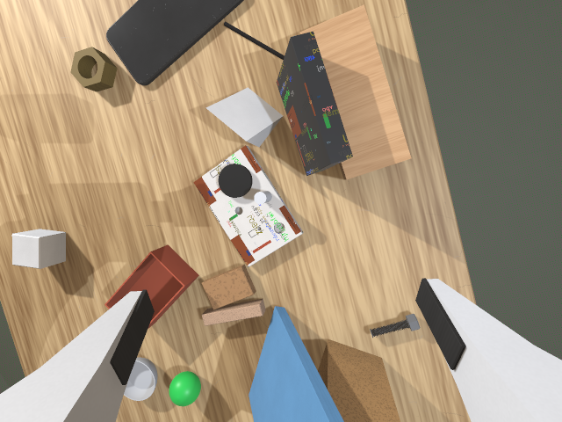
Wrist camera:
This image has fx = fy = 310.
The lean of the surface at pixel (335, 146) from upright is 72°.
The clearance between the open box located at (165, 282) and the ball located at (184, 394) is 6.5 cm.
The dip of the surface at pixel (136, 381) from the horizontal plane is 1°.
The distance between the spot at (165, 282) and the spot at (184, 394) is 12.6 cm.
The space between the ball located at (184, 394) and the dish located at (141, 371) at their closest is 2.1 cm.
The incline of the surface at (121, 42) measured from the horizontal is 0°.
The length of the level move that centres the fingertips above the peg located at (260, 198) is 5.8 cm.
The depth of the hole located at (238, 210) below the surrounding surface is 0.9 cm.
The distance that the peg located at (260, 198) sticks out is 3.0 cm.
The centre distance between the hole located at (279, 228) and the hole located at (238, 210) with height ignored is 4.9 cm.
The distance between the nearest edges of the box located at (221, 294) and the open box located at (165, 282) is 0.9 cm.
